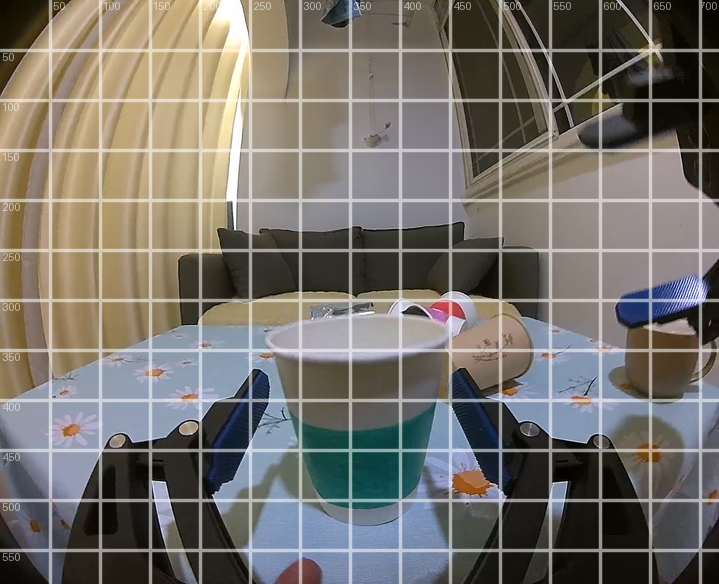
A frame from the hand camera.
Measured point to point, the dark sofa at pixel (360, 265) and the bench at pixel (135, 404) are 122.7 centimetres apart.
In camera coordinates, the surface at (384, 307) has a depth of 92.5 centimetres.
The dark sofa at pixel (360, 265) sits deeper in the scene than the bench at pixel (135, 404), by 117.9 centimetres.
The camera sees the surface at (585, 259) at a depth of 61.4 centimetres.
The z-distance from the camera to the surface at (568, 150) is 58.4 centimetres.
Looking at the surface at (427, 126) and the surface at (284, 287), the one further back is the surface at (427, 126).
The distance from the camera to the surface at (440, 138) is 142.7 centimetres.
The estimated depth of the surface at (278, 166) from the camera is 146.1 centimetres.
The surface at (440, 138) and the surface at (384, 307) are 119.7 centimetres apart.
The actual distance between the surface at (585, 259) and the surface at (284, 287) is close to 115.3 centimetres.
